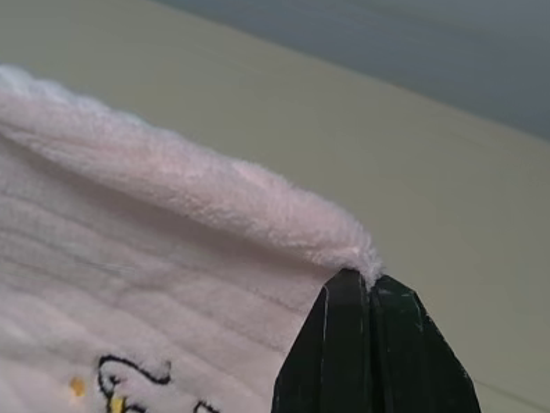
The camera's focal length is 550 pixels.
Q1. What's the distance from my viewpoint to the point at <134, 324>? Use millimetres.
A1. That's 209 millimetres.

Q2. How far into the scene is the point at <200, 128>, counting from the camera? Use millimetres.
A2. 621 millimetres, roughly.

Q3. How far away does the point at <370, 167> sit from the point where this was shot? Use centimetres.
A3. Somewhere near 64.5 centimetres.

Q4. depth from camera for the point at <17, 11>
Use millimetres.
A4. Somewhere near 798 millimetres.

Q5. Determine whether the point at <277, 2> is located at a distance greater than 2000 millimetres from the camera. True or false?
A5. false

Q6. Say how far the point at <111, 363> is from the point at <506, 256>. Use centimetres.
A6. I'd say 44.8 centimetres.

